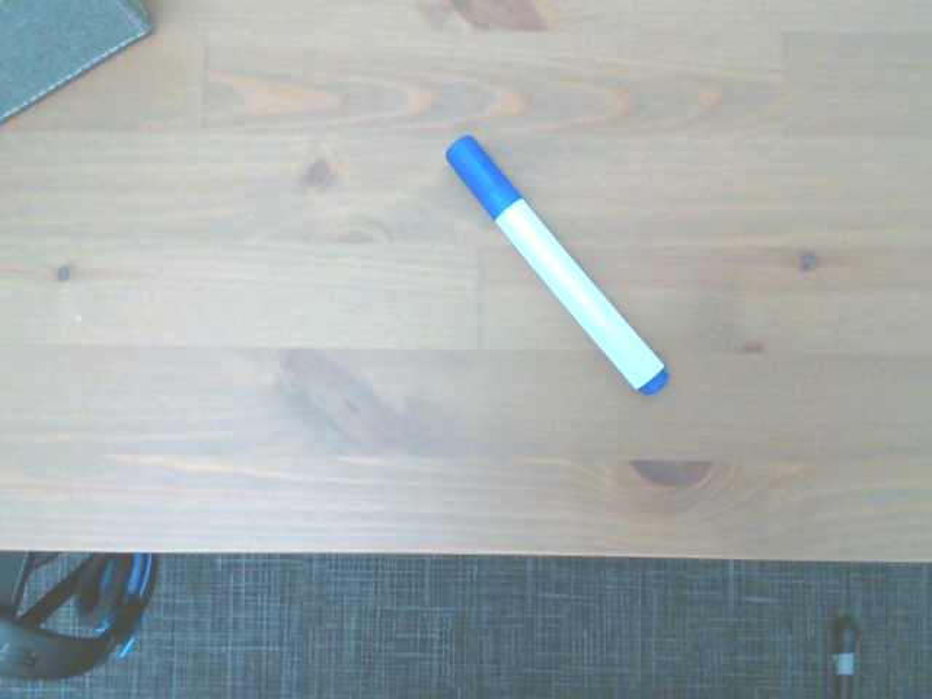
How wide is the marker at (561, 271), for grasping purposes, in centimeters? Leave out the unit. 1.5
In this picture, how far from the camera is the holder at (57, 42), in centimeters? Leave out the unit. 35.0
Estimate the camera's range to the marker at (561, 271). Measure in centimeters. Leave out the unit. 35.9
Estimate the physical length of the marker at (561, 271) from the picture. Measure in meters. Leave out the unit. 0.131
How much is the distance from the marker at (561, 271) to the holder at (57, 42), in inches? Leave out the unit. 8.6
